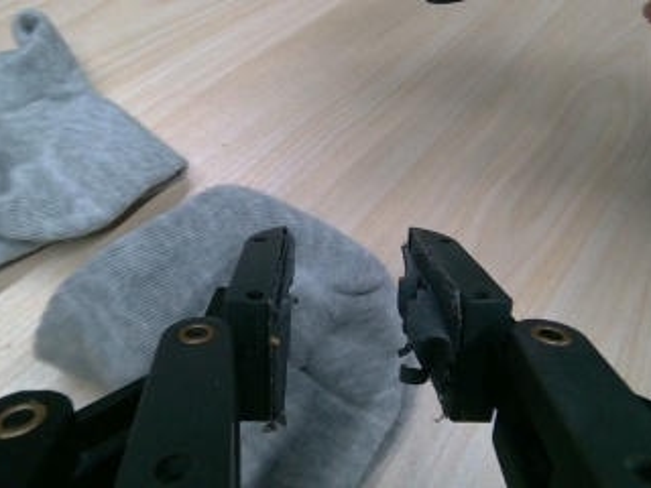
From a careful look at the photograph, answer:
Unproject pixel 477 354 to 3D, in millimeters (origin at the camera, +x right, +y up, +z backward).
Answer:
(24, -18, -72)

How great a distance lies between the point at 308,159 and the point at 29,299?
0.099m

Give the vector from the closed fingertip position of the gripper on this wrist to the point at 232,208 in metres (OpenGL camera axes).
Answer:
(-0.031, 0.012, -0.005)

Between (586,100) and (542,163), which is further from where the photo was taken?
(586,100)

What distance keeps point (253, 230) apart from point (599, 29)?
24.5cm

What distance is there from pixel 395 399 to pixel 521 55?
188 millimetres

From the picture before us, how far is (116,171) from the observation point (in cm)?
12.8

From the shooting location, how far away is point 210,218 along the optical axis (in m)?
0.113

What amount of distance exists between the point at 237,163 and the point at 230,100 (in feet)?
0.104

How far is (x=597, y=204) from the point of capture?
17.9 centimetres

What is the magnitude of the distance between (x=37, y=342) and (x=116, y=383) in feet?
0.066

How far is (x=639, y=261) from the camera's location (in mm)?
168

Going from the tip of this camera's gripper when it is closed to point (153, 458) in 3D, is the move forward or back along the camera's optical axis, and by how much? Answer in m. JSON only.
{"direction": "back", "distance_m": 0.067}

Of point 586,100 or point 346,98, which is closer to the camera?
point 346,98

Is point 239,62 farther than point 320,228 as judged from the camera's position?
Yes

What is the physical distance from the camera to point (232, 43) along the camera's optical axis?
0.188 metres

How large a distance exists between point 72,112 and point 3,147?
2.5 cm

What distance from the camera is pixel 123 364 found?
97 millimetres

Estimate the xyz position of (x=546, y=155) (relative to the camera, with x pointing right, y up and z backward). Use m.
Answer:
(0.093, 0.037, -0.188)

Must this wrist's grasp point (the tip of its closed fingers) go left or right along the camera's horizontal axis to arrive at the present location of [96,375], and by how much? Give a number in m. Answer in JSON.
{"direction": "left", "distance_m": 0.058}

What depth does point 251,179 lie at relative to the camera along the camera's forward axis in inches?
6.06

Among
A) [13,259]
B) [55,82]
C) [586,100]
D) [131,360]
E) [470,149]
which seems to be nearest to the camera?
[131,360]

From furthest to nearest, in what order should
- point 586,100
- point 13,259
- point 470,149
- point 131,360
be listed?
1. point 586,100
2. point 470,149
3. point 13,259
4. point 131,360

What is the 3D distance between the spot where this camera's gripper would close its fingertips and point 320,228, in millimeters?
19

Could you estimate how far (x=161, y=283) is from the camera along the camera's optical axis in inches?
4.03

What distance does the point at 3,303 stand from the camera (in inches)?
4.64

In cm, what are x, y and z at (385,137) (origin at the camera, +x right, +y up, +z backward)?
(2.4, 4.2, -17.6)
